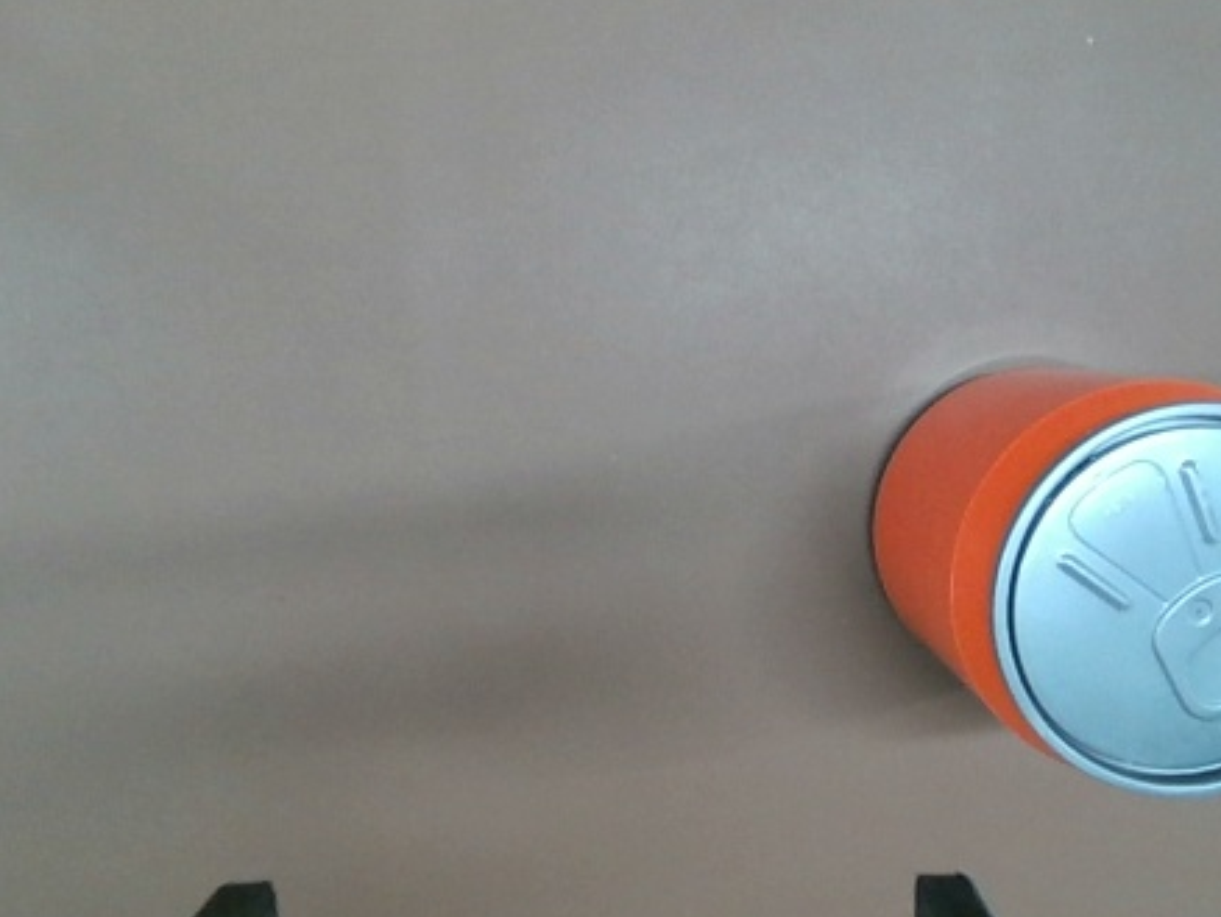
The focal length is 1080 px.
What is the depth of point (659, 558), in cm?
63.8
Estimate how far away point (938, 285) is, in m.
0.616
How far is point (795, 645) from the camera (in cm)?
64.7
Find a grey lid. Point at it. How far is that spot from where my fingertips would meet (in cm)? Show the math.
Where the fingertips would meet: pixel (599, 893), depth ≈ 16.4 cm
Grey lid: pixel (1194, 592), depth ≈ 43.5 cm
Forward = object depth − fingertip depth = 43.5 − 16.4 = 27.1 cm
Right of the fingertips ≈ 22.3 cm
Down from the fingertips ≈ -2.3 cm
Distance = √(forward² + right² + down²) = √(27.1² + 22.3² + (-2.3)²) = 35.2 cm
